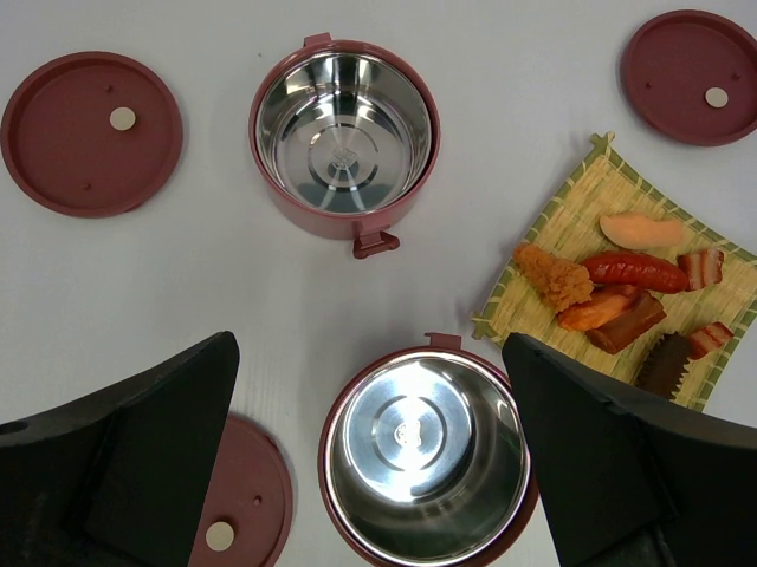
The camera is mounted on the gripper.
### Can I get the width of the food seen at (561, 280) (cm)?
3.3 centimeters

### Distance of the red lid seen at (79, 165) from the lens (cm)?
38.4 centimeters

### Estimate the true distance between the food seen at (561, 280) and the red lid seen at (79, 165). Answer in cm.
41.1 centimeters

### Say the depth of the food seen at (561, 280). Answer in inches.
14.6 inches

